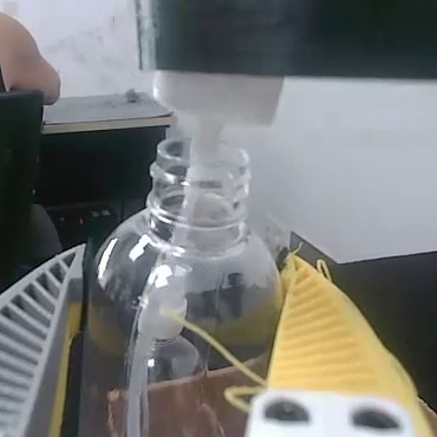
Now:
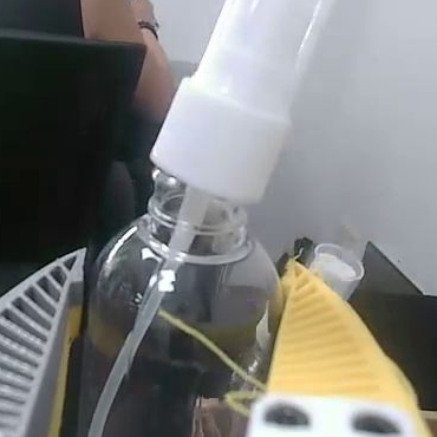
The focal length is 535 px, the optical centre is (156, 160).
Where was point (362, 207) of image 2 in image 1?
[282, 201]
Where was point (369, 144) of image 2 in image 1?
[276, 142]
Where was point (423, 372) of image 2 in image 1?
hidden
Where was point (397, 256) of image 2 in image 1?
[321, 240]
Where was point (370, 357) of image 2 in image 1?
on the gripper
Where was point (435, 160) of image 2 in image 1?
[333, 145]
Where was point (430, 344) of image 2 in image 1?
hidden
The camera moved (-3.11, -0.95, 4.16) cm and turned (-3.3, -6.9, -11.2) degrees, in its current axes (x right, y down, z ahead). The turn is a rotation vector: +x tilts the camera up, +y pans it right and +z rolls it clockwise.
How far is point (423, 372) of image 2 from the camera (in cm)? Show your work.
In image 1: hidden, so can't triangulate
Depth ≈ 38.8 cm
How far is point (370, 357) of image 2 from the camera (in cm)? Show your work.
In image 1: it moves with the camera, so can't triangulate
Depth ≈ 9.0 cm
